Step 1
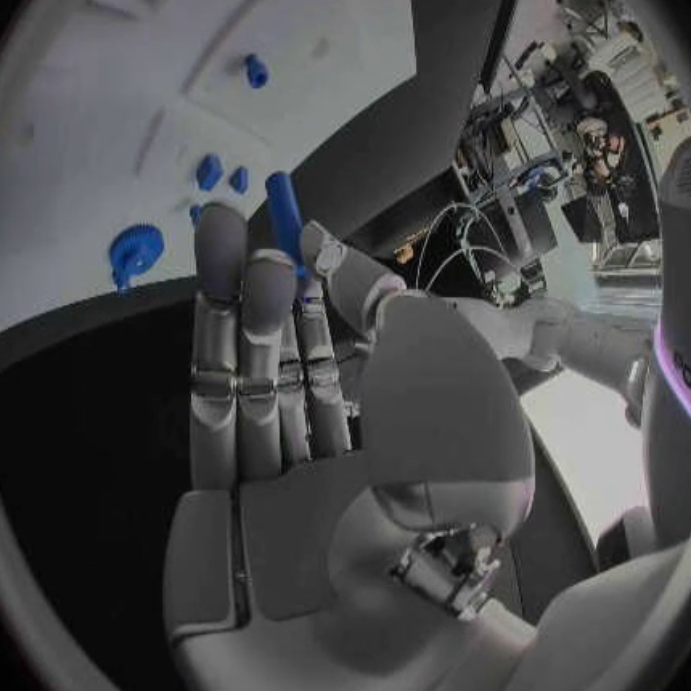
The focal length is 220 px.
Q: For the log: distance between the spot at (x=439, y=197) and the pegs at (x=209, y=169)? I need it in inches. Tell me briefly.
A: 54.8 in
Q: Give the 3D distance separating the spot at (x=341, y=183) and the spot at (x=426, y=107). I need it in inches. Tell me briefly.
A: Somewhere around 7.0 in.
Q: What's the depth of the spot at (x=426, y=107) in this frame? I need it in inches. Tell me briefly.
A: 8.7 in from the camera.
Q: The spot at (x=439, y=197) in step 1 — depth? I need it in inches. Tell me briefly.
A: Estimated at 45.5 in.
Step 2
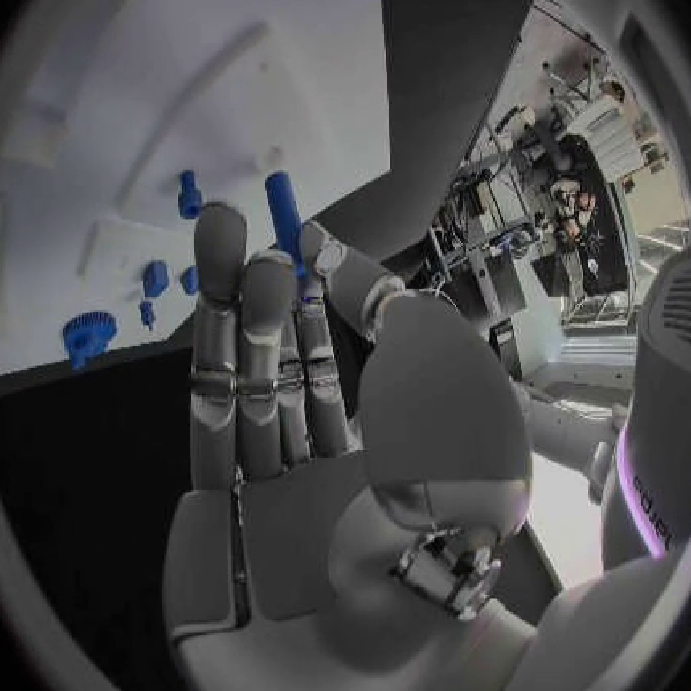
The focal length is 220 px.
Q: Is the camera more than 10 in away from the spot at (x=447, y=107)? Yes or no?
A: No.
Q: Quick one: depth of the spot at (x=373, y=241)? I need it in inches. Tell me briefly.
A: The camera is 16.0 in from the spot at (x=373, y=241).
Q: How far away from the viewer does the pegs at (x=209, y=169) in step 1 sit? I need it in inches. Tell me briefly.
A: It's roughly 5.3 in from the lens.
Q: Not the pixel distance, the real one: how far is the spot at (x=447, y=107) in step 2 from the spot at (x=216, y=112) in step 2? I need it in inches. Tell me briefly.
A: ~7.0 in
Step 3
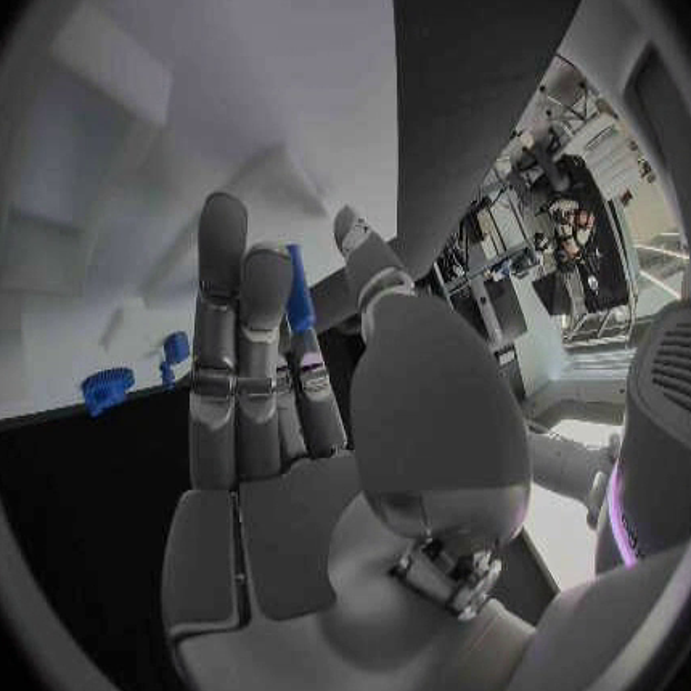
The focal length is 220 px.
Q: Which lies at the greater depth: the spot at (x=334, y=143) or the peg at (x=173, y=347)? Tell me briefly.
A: The peg at (x=173, y=347), by depth.
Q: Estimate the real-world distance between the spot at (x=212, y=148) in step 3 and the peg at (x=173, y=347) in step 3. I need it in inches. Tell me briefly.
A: ~5.6 in
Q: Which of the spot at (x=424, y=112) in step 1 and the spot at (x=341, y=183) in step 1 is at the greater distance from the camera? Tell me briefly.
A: The spot at (x=341, y=183) in step 1 is the farther one.
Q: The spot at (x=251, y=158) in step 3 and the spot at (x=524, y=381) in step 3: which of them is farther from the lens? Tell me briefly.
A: I'd go with the spot at (x=524, y=381) in step 3.
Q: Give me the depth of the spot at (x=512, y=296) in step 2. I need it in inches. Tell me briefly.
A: Maybe 43.6 in.
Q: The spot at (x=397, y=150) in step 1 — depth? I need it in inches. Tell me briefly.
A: The spot at (x=397, y=150) in step 1 sits about 12.3 in away.
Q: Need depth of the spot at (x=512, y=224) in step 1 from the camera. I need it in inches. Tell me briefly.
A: Approximately 37.7 in.
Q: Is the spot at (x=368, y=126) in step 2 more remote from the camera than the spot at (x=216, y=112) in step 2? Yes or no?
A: Yes.
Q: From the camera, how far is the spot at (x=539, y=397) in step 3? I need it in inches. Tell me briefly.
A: 106.4 in from the camera.
